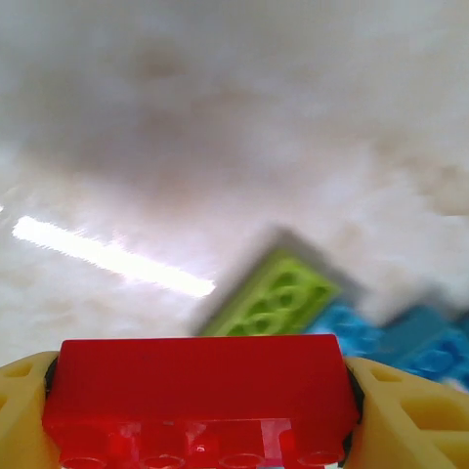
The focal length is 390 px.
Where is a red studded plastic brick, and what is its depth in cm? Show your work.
Pixel: (235, 403)
Edge pixels: (45, 407), (354, 400)
Size in pixels = √((354 − 45)² + (407 − 400)²) = 309 px
Physical size ≈ 6.2 cm
Distance = focal length × physical size ÷ size in pixels = 390 × 6.2 ÷ 309 = 7.8 cm
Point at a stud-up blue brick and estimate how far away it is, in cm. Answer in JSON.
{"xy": [419, 344], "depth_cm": 18.1}
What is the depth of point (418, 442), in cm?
5.9
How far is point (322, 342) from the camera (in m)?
0.086
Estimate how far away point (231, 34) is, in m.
0.126
